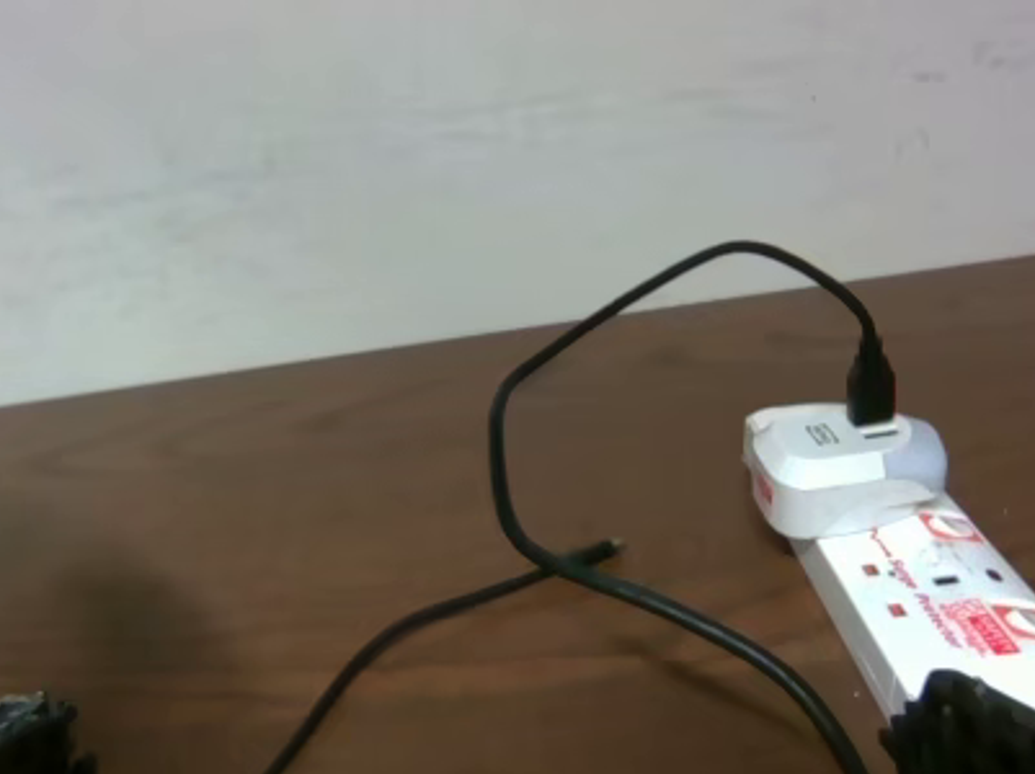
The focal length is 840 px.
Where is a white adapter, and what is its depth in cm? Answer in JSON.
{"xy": [930, 605], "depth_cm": 28.7}
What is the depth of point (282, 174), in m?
0.560
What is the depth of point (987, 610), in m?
0.280
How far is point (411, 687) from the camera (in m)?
0.333
